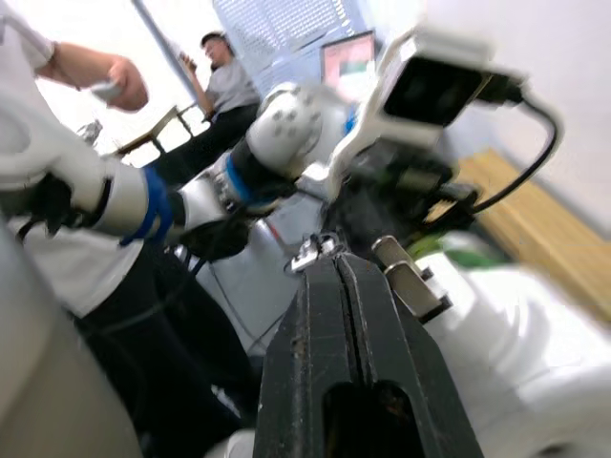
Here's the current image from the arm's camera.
What depth does the camera see the spot at (246, 226) at?
37.1 cm.
What's the range from the camera to the spot at (402, 325)?
7.0 cm.
What's the depth to the spot at (597, 274)?
37.8 cm.
camera to the spot at (9, 114) distance pls
22.3 cm.
In this picture, how far from the camera is the spot at (424, 61)?
15.8 cm.
